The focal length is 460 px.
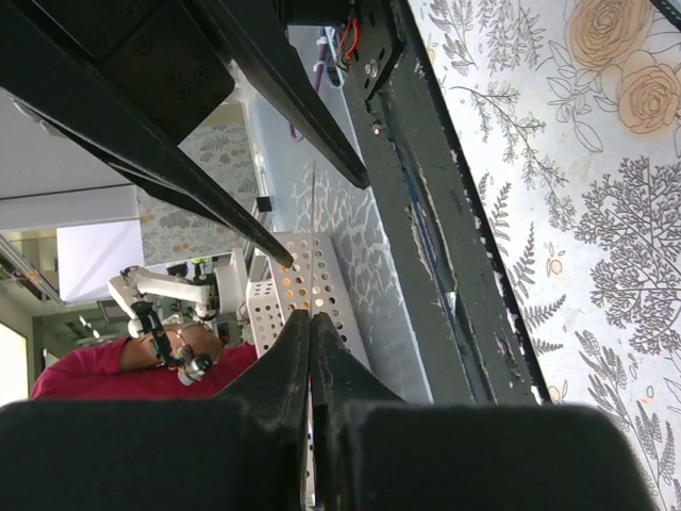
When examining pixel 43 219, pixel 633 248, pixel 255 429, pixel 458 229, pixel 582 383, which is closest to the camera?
pixel 255 429

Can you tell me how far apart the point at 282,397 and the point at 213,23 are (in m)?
0.117

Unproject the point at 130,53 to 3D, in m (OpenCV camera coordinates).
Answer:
(-0.070, -0.067, 0.150)

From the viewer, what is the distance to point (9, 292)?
4364 millimetres

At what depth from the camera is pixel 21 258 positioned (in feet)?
13.266

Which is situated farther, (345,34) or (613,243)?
(345,34)

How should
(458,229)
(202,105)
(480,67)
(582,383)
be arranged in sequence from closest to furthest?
(202,105) → (582,383) → (480,67) → (458,229)

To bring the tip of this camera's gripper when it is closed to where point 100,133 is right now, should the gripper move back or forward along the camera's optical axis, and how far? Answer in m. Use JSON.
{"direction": "back", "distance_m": 0.020}

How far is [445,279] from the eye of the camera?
0.347 meters

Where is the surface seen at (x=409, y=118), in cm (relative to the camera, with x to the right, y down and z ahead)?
(5.3, -10.7, 36.5)

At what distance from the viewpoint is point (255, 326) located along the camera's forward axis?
2.179 feet

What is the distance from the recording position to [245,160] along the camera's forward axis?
230.1 centimetres

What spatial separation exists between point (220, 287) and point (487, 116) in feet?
2.761

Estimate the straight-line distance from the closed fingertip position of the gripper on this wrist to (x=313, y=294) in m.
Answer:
0.364

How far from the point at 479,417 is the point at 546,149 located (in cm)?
24.5

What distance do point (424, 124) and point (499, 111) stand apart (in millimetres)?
80

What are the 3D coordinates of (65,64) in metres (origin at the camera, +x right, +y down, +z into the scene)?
(-0.075, -0.052, 0.120)

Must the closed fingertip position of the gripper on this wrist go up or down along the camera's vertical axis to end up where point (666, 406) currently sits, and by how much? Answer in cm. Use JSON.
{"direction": "down", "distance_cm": 4.6}

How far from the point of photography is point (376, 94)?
40.1 centimetres

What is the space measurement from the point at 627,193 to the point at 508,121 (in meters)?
0.083

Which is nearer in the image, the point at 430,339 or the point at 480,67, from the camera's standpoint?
the point at 480,67

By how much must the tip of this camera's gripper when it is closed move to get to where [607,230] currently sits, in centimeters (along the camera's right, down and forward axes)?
(13.3, -3.2, 7.2)

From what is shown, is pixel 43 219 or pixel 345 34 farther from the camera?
pixel 43 219

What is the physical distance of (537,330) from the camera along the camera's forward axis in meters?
0.269

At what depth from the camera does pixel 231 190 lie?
2.243 meters

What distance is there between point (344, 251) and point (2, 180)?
211.4 cm

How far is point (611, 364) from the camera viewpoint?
0.228 m
